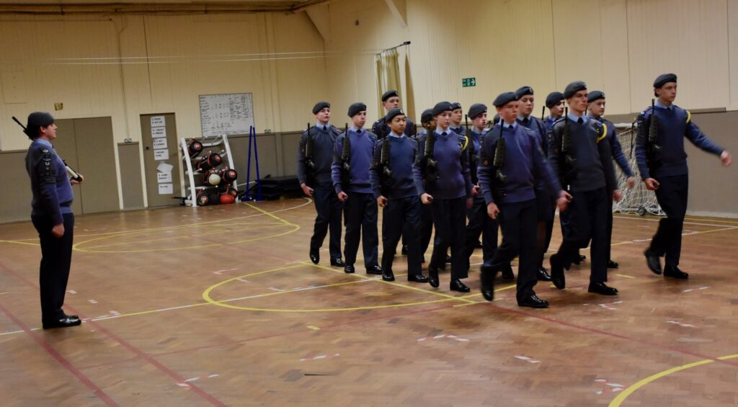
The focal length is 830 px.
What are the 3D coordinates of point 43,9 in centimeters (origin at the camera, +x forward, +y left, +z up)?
(2017, 794, 475)

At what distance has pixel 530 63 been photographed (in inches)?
615

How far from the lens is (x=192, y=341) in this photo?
656 cm

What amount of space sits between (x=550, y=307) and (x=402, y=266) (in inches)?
114

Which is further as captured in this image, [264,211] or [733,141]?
[264,211]

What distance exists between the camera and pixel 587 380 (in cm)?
489

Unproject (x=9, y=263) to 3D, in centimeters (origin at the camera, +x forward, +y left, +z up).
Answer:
(1198, 521, -87)

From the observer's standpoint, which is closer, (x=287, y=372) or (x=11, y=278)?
(x=287, y=372)

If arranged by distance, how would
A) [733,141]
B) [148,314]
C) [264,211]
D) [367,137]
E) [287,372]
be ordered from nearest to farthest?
1. [287,372]
2. [148,314]
3. [367,137]
4. [733,141]
5. [264,211]

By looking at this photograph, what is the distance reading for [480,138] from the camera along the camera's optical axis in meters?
8.93

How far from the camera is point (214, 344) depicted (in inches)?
252

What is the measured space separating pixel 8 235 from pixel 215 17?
8.72m

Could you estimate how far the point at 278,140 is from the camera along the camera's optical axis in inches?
915

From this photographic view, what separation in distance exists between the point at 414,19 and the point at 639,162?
1229 centimetres

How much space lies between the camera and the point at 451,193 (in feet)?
25.1

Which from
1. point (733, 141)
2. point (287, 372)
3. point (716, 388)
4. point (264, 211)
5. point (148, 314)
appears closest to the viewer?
point (716, 388)

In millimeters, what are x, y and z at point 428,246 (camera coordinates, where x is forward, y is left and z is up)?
(11008, -791, -575)

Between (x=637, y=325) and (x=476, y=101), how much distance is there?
11.7 meters

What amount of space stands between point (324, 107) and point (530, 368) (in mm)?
5273

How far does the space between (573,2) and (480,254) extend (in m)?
6.46

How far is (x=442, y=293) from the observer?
25.5ft

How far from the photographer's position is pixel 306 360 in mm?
5785

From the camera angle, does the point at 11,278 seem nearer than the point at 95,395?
No
